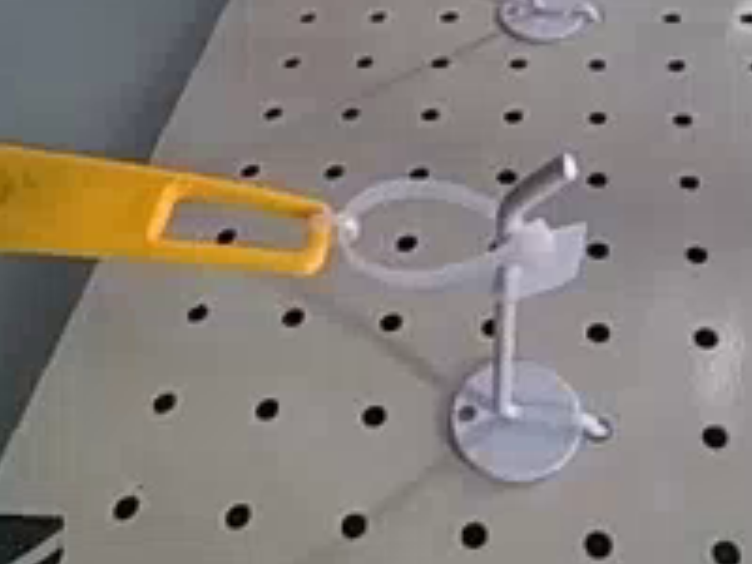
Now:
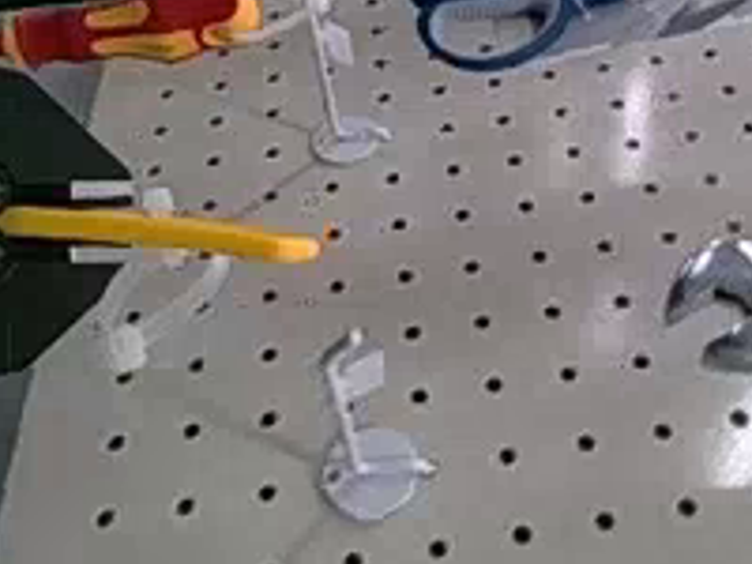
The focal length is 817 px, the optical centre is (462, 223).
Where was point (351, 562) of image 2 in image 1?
[472, 534]
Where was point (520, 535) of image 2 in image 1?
[723, 555]
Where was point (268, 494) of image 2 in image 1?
[375, 418]
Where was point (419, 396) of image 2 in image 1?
[598, 333]
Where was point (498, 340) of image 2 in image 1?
[717, 280]
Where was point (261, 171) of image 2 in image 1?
[433, 34]
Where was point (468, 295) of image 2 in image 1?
[680, 216]
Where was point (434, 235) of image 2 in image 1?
[642, 137]
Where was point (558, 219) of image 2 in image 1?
out of view
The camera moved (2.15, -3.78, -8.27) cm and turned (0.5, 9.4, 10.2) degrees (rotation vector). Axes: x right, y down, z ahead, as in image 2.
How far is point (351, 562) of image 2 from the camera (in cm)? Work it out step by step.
Match in image 1: (472, 534)
Lens distortion: small
Corrected for the turn = (472, 534) rotated by (-0.5, -9.4, -10.2) degrees = (394, 549)
Disparity in x = 394 − 351 = 43 px
Pixels from centre = 394 − 462 = -68 px
Depth = (focal length × move right − pixels from centre × move ahead) ÷ disparity = (817 × 2.15 − (-68) × (-8.27)) ÷ 43 = (1756.55 − 562.36) ÷ 43 = 1194.19 ÷ 43 = 27.8 cm
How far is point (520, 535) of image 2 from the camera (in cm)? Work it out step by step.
Match in image 1: (723, 555)
Lens distortion: small
Corrected for the turn = (723, 555) rotated by (-0.5, -9.4, -10.2) degrees = (635, 511)
Disparity in x = 635 − 520 = 115 px
Pixels from centre = 635 − 462 = 173 px
Depth = (focal length × move right − pixels from centre × move ahead) ÷ disparity = (817 × 2.15 − 173 × (-8.27)) ÷ 115 = (1756.55 − (-1430.71)) ÷ 115 = 3187.26 ÷ 115 = 27.7 cm
